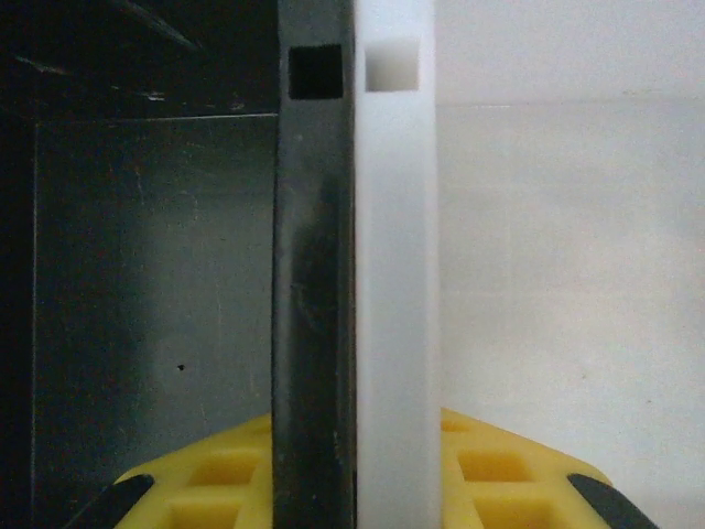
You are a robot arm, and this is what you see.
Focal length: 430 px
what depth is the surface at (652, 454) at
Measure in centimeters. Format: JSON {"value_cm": 12.4}
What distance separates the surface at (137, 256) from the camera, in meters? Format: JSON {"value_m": 0.132}
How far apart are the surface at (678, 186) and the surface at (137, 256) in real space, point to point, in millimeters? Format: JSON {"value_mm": 164}
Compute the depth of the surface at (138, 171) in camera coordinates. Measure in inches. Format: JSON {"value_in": 5.2}
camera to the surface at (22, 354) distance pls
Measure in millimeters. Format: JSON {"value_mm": 131}
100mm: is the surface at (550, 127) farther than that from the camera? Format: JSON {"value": true}
